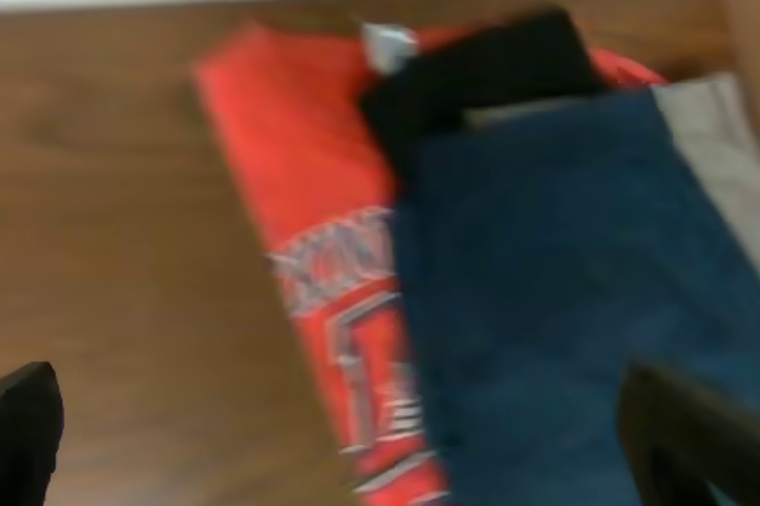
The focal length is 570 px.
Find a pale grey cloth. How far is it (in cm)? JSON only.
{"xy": [757, 219], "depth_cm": 38.9}
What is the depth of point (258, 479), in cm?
34.1
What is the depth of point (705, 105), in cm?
41.1
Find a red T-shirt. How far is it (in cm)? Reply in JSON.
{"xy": [306, 185], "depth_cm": 37.7}
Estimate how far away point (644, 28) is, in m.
0.467
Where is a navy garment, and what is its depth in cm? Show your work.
Pixel: (566, 272)
Edges: (412, 352), (757, 274)
Size in the image = √((757 - 412)² + (352 - 274)²) = 354 px
Real size ≈ 23.0 cm
Depth = focal length · real size / size in the image = 570 · 23.0 / 354 = 37.0 cm
